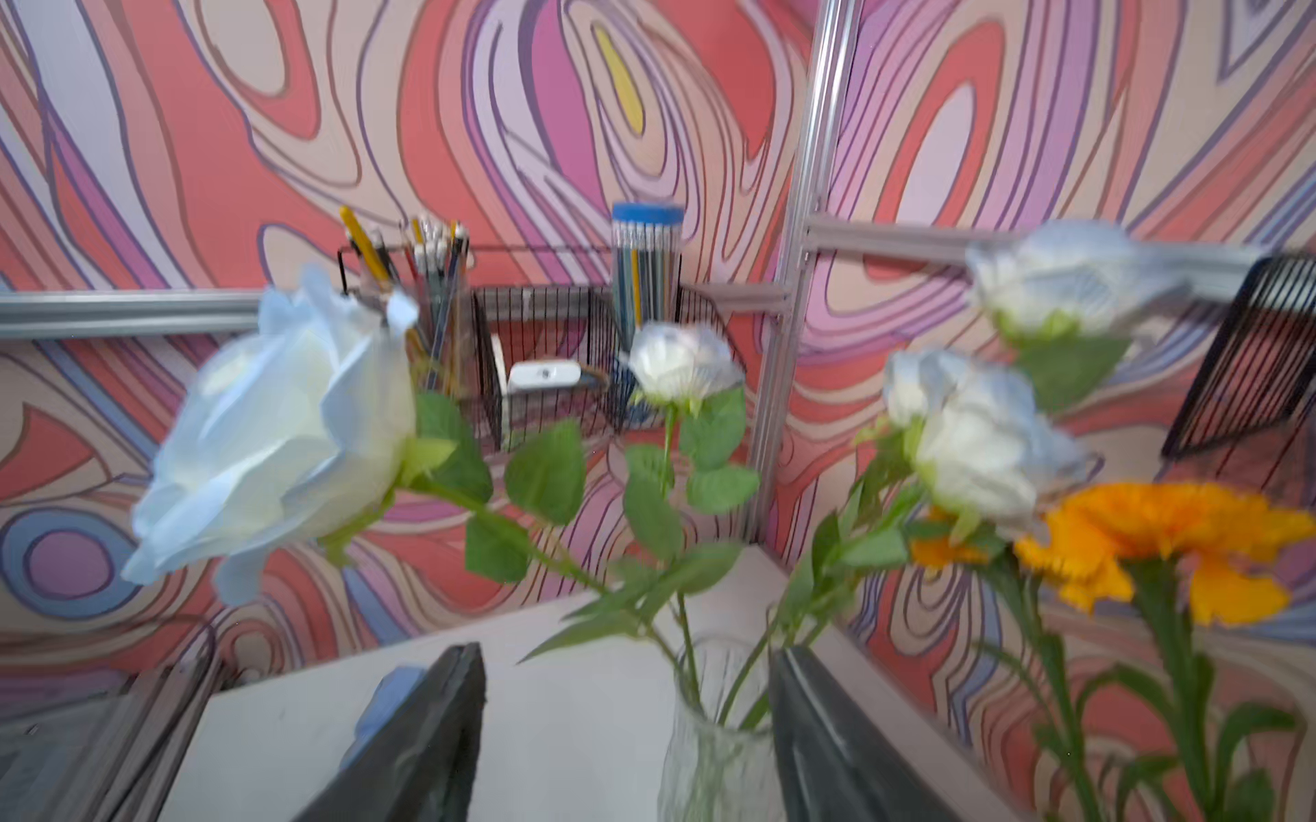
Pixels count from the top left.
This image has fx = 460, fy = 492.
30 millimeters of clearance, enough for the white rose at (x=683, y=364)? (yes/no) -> No
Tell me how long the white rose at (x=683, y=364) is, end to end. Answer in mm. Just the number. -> 80
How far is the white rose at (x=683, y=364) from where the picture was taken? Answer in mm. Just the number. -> 323
